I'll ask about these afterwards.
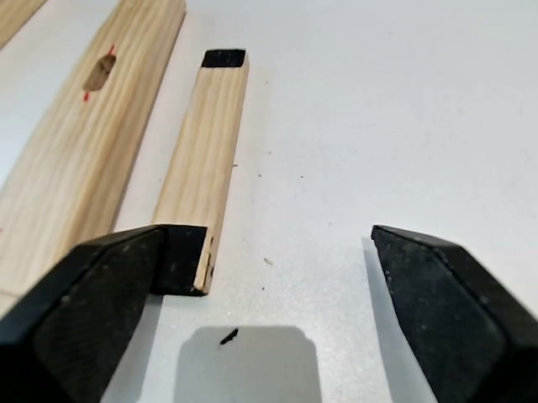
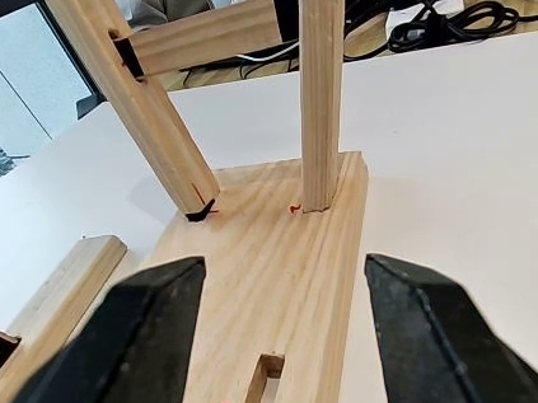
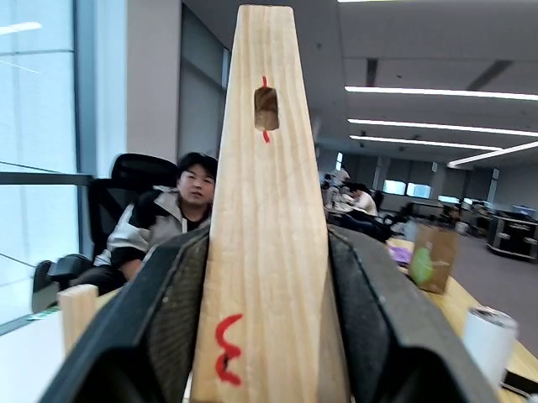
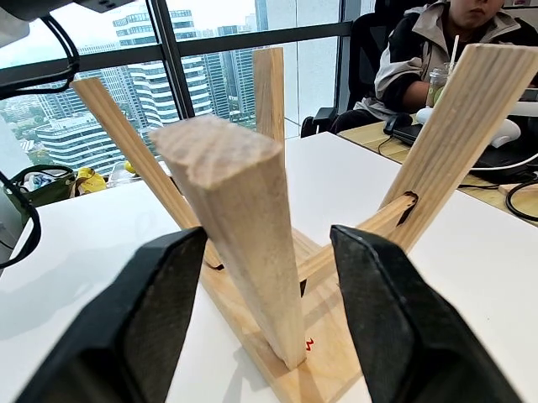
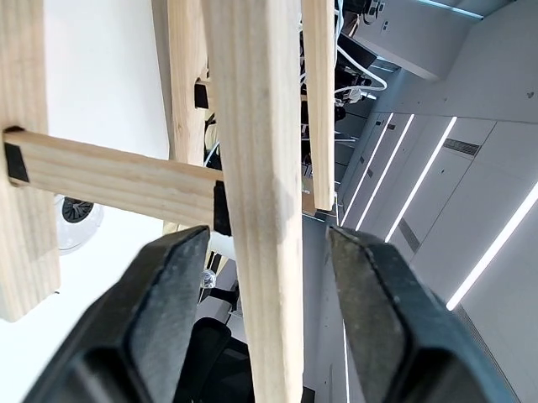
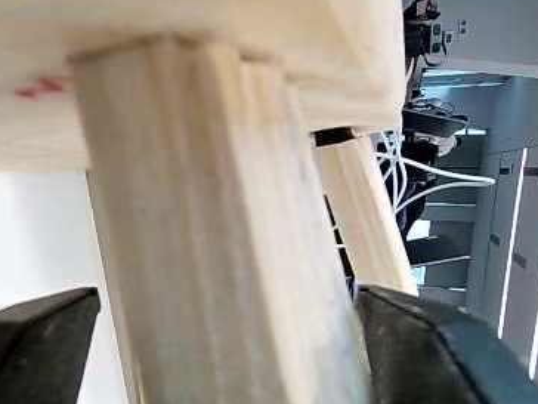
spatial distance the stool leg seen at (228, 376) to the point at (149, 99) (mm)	38
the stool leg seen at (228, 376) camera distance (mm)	57
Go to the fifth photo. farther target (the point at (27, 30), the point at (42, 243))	point at (42, 243)
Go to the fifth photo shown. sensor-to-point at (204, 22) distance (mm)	67
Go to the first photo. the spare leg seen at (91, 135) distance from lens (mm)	113
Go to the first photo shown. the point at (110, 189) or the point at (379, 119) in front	point at (110, 189)
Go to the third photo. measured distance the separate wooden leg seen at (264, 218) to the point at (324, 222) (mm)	21
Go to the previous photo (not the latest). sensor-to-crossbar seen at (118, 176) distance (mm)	116
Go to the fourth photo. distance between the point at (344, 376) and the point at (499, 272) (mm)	232
